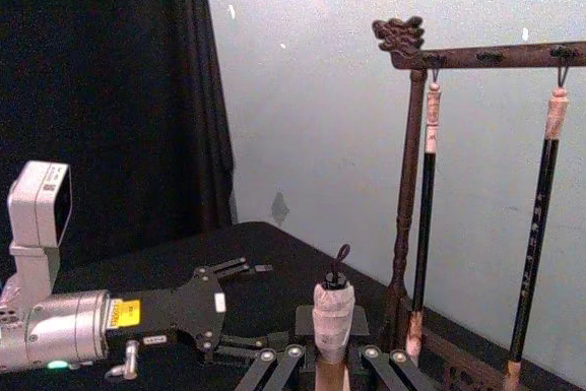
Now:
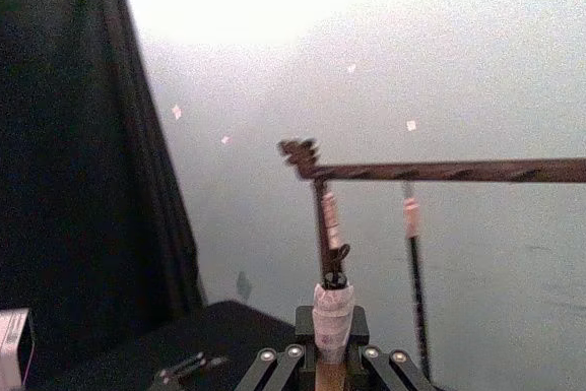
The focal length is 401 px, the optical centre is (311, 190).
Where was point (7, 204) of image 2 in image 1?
[48, 87]
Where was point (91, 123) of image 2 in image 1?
[140, 14]
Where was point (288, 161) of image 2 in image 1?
[379, 49]
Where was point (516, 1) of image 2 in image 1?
out of view
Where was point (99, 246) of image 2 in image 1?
[136, 147]
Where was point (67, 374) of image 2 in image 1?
[96, 267]
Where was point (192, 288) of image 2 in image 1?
[224, 206]
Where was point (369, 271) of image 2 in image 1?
hidden
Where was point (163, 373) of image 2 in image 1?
[202, 270]
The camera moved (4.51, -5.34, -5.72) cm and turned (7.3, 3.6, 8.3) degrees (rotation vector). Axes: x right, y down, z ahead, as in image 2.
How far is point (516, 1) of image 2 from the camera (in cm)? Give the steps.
Match in image 1: out of view, so can't triangulate
Depth by eye: about 37.4 cm
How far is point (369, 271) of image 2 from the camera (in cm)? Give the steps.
Match in image 1: hidden, so can't triangulate
Depth by eye: about 60.5 cm
